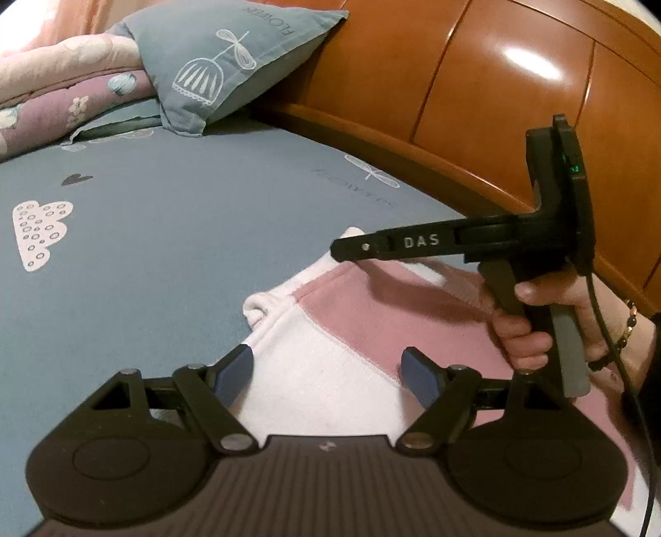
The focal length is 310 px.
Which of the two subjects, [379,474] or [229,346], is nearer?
[379,474]

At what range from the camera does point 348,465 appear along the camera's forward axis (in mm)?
54

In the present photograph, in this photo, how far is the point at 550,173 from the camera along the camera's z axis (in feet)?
0.423

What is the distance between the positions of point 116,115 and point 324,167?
411 mm

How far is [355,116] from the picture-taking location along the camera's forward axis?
526 millimetres

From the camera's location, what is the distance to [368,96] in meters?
0.499

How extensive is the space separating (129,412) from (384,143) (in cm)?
54.1

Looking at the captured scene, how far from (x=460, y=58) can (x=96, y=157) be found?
1.956 ft

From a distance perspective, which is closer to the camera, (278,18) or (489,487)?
(489,487)

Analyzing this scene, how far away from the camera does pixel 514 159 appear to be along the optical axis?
398mm

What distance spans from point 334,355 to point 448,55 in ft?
1.748

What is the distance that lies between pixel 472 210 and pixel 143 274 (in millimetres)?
467

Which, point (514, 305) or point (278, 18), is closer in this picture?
point (514, 305)

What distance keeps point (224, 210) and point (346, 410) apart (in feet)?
0.727

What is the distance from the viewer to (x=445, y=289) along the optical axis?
8.88 inches

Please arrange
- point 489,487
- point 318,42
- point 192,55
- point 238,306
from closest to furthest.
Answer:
point 489,487 < point 238,306 < point 192,55 < point 318,42

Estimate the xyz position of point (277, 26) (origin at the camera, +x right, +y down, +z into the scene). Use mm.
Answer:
(-94, -479, 432)

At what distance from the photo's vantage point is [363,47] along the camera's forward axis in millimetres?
468

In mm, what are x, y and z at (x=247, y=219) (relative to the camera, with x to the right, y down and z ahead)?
(-75, -54, 278)

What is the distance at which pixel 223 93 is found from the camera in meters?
0.436

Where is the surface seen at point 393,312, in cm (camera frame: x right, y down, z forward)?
(4.3, 2.2, 19.5)

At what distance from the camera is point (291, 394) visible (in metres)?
0.137

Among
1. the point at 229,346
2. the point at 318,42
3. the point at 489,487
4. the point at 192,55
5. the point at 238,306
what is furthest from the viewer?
the point at 318,42
